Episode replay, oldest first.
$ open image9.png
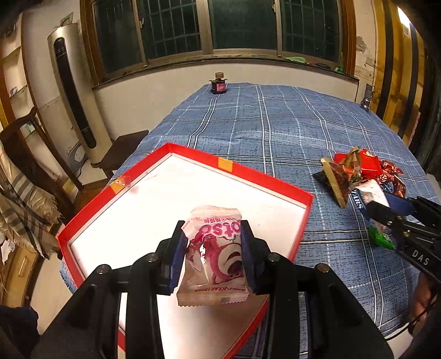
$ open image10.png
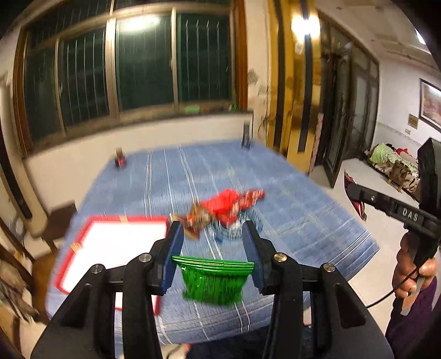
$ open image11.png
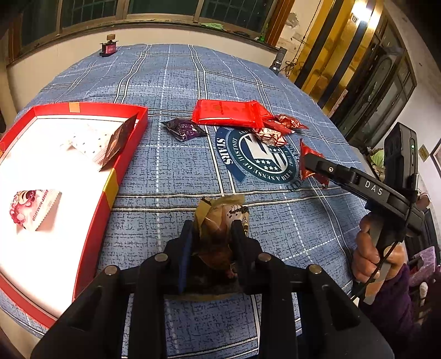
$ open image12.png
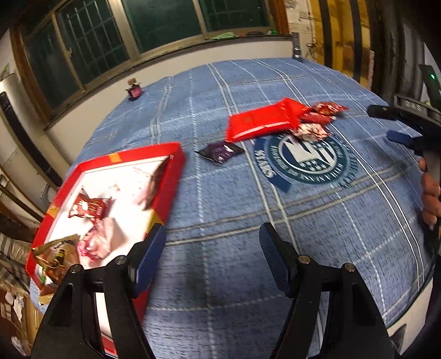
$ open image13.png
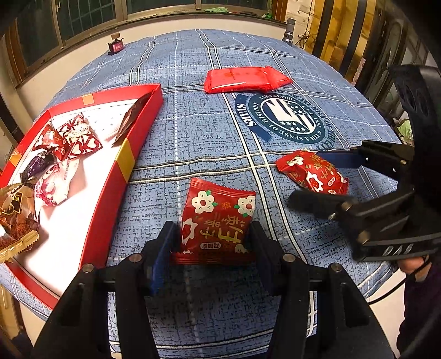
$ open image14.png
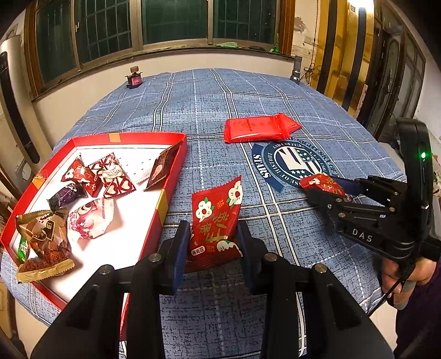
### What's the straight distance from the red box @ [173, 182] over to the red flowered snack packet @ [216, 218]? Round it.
distance from the red box @ [173, 182] to the red flowered snack packet @ [216, 218] is roughly 10 centimeters

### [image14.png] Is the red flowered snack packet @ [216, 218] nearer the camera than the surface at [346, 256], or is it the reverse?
In the comparison between the red flowered snack packet @ [216, 218] and the surface at [346, 256], the closer to the camera is the red flowered snack packet @ [216, 218].

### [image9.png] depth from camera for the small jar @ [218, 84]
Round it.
The small jar @ [218, 84] has a depth from the camera of 60 centimeters.

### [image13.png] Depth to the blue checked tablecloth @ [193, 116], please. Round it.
The depth at the blue checked tablecloth @ [193, 116] is 19 centimeters.

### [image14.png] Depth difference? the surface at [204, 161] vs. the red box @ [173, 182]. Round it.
Measured from the camera, the surface at [204, 161] sits behind the red box @ [173, 182] by 4 centimeters.

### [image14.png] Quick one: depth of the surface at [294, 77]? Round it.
Relative to the camera, the surface at [294, 77] sits at a depth of 57 centimeters.

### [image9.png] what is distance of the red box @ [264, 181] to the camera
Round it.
The depth of the red box @ [264, 181] is 23 centimeters.

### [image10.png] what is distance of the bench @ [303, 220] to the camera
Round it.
The depth at the bench @ [303, 220] is 44 centimeters.

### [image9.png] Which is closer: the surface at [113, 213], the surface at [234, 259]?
Of the surface at [113, 213] and the surface at [234, 259], the lower depth value goes to the surface at [234, 259].

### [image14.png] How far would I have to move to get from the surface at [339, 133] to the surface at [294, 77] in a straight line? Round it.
The segment joining the surface at [339, 133] and the surface at [294, 77] has a length of 42 centimeters.

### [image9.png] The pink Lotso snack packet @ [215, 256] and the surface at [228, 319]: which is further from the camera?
Of the pair the pink Lotso snack packet @ [215, 256] and the surface at [228, 319], the one farther out is the surface at [228, 319].

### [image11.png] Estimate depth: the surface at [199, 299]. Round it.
The distance from the camera to the surface at [199, 299] is 11 centimeters.

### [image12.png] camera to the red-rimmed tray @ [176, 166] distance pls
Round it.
The red-rimmed tray @ [176, 166] appears at a camera distance of 22 centimeters.

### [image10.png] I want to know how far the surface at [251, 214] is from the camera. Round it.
The estimated depth of the surface at [251, 214] from the camera is 49 centimeters.

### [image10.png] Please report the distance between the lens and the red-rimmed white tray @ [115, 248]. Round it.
From the look of it, the red-rimmed white tray @ [115, 248] is 36 centimeters from the camera.

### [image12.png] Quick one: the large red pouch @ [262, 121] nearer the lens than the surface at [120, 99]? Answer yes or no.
Yes

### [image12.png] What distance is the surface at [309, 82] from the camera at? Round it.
The photo places the surface at [309, 82] at a depth of 31 centimeters.

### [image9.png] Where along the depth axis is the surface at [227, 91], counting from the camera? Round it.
The estimated depth of the surface at [227, 91] from the camera is 59 centimeters.

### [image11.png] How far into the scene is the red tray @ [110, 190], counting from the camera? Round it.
The camera is separated from the red tray @ [110, 190] by 13 centimeters.

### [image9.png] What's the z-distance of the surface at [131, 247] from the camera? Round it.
From the lens, the surface at [131, 247] is about 19 centimeters away.

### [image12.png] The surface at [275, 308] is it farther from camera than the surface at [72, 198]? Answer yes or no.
No

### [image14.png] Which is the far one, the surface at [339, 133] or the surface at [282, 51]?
Of the two, the surface at [339, 133] and the surface at [282, 51], the farther is the surface at [282, 51].

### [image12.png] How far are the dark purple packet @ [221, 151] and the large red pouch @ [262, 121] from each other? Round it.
Going straight from the dark purple packet @ [221, 151] to the large red pouch @ [262, 121] covers 8 centimeters.

